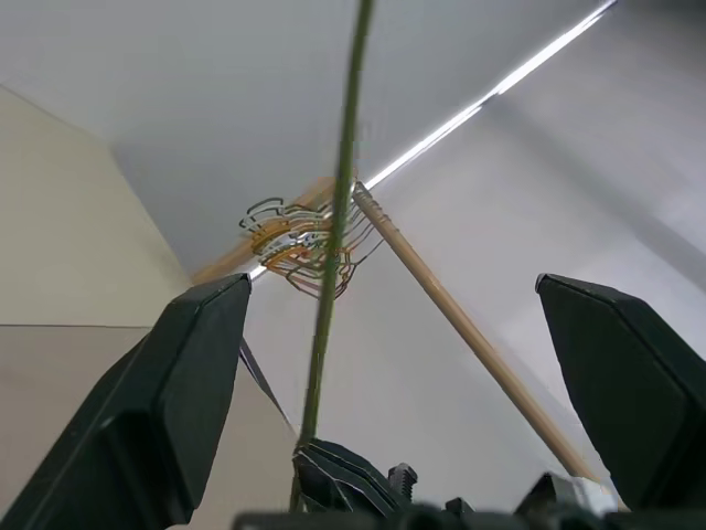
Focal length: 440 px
[request] How far apart, point to point, are the spot at column 175, row 166 and the spot at column 131, row 362 (cm)? Return JSON.
[reply] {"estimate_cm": 84.5}
[request] If I'm looking through this camera, how far away is the spot at column 131, row 362 (cm)? Return JSON.
[reply] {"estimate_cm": 6.7}
[request] checking depth order, the spot at column 206, row 338 or the spot at column 175, row 166 nearer the camera? Return JSON.
[reply] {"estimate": "spot at column 206, row 338"}
[request] What distance is the spot at column 22, row 109 from the camera at (cm)? Return JSON.
[reply] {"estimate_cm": 56.8}
[request] Which one is less deep in the scene, the spot at column 211, row 129 or the spot at column 585, row 378? Return JSON.
[reply] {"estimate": "spot at column 585, row 378"}
[request] Is the spot at column 680, row 343 less than 4.8 centimeters from the camera? Return JSON.
[reply] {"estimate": false}
[request] Q: distance between the spot at column 585, row 378 and the spot at column 680, row 343 (cm)? Return JSON.
[reply] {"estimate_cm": 2.0}
